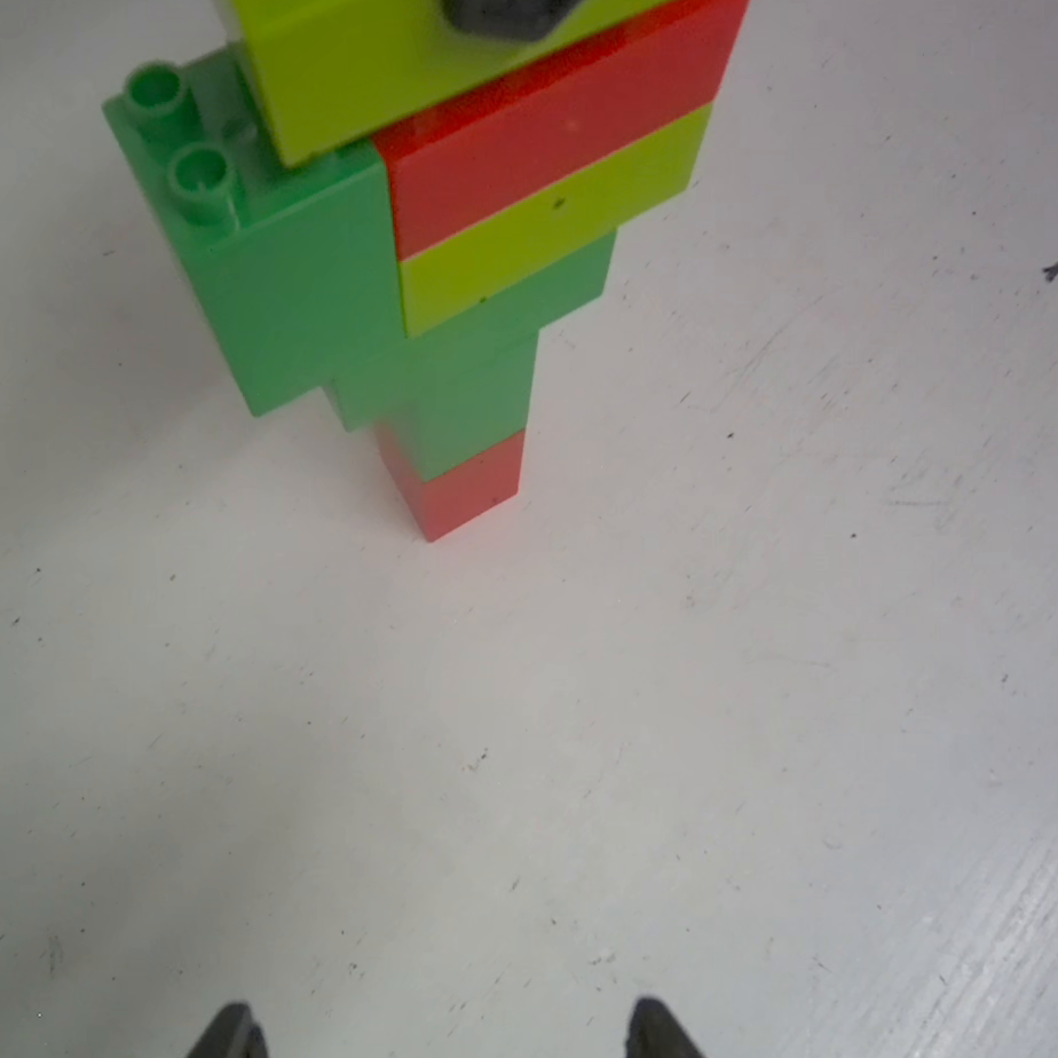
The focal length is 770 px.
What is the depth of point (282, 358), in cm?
11.9
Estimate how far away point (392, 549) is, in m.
0.237
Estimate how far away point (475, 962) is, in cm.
20.2
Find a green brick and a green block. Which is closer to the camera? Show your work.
Green brick: at (545, 307), depth ~ 15.5 cm
Green block: at (286, 239), depth ~ 10.2 cm
Compare the depths: 10.2 < 15.5
Closer: green block
